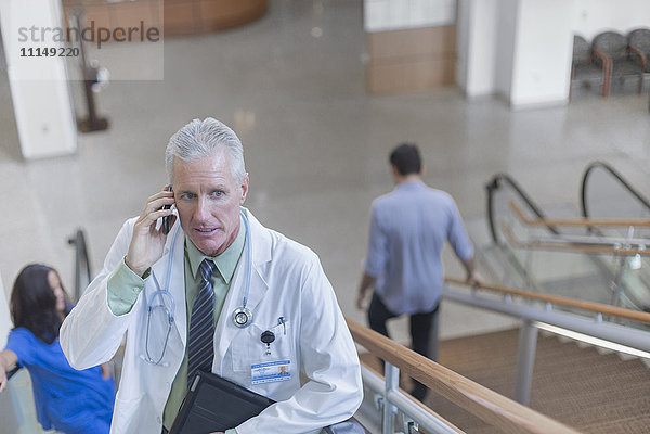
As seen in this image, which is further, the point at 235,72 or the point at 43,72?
the point at 235,72

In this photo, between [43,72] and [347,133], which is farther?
[347,133]

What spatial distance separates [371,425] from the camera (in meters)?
2.75

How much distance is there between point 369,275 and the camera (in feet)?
15.1

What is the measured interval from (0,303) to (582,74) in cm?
836

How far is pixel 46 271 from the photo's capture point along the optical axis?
3191 mm

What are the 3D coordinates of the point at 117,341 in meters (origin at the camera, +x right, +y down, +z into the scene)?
(-0.58, 0.35, 2.11)

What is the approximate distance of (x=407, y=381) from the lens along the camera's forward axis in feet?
17.0

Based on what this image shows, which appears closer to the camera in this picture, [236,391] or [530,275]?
[236,391]

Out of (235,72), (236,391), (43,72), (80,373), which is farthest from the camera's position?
(235,72)

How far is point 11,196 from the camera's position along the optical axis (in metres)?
4.36

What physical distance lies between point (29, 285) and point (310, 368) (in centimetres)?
155

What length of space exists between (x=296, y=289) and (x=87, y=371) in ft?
4.69

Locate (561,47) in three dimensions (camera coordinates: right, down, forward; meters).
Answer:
(3.17, -2.27, 10.13)

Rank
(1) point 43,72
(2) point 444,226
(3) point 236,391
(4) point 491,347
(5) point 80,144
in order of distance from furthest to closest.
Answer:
(5) point 80,144
(1) point 43,72
(4) point 491,347
(2) point 444,226
(3) point 236,391

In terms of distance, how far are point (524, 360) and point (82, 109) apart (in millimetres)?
7835

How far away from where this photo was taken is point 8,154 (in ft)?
13.6

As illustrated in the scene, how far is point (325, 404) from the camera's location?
6.82 ft

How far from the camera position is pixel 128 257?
2.00m

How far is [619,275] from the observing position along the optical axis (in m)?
5.07

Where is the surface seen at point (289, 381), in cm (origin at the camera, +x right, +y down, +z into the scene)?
(-10, 48, 223)

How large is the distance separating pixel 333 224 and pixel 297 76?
4499 mm

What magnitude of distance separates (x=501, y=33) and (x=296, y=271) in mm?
9173
